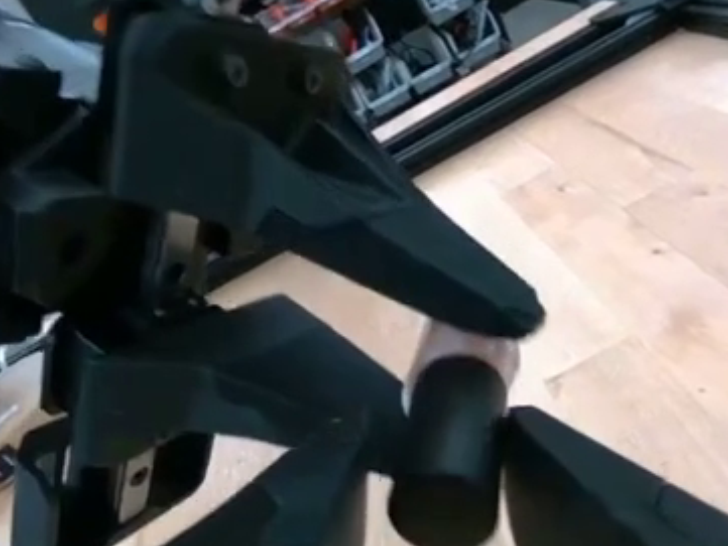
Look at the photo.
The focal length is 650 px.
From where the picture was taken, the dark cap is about 9 cm away.
